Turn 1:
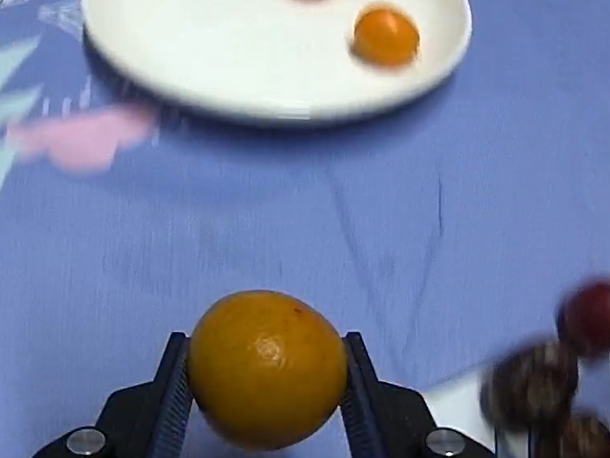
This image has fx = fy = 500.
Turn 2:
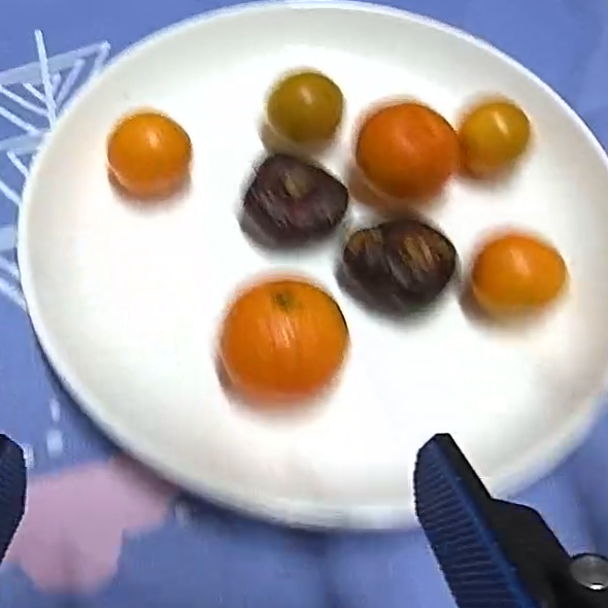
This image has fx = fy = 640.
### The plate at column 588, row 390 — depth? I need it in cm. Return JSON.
{"value_cm": 19.3}

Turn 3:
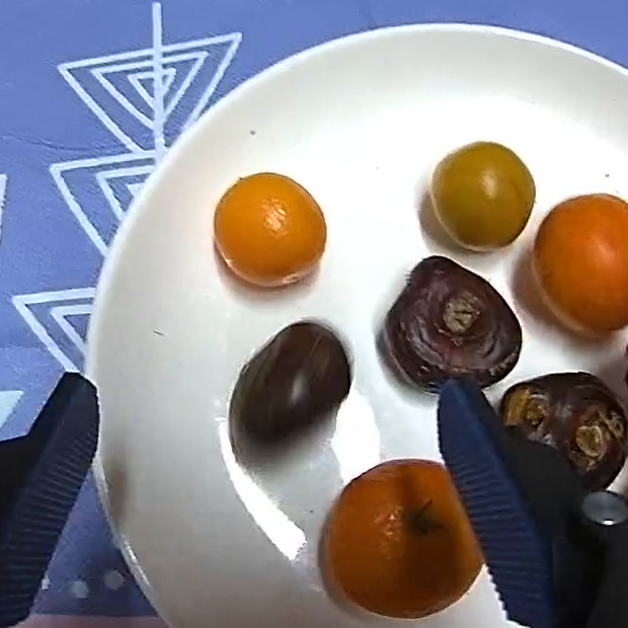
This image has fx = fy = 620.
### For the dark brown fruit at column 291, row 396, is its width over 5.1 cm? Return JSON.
{"value": false}

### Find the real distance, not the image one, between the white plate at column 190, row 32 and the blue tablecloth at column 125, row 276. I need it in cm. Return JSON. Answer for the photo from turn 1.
{"value_cm": 16.6}

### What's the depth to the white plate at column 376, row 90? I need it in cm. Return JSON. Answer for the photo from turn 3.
{"value_cm": 23.2}

